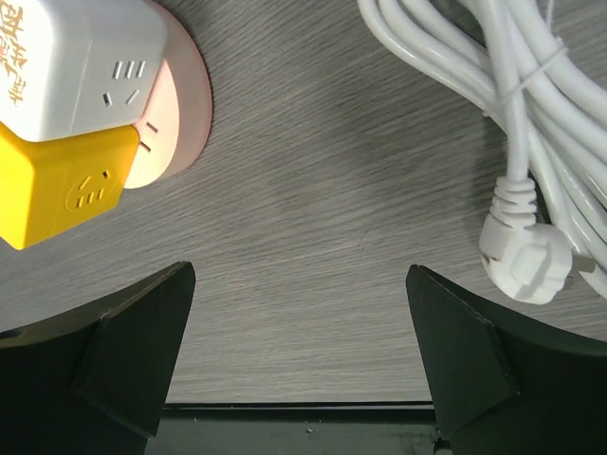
Q: Which way, right or left in the camera view, would the plug near (x=525, y=253) need to slide to close the horizontal gap with the socket near (x=174, y=125)?
[1] left [2] right
A: [1]
Q: Plotting raw top-origin pixel (x, y) centers on a standard y-up chart, which point sits nearer the chart's bottom, the socket near (x=174, y=125) or the plug near (x=525, y=253)?
[1] the socket [2] the plug
A: [1]
Q: If the socket near (x=174, y=125)'s image x-coordinate (increasing rightward) were mistakenly reported using the plug near (x=525, y=253)'s, would the value be too small or too large?
[1] too small [2] too large
A: [2]
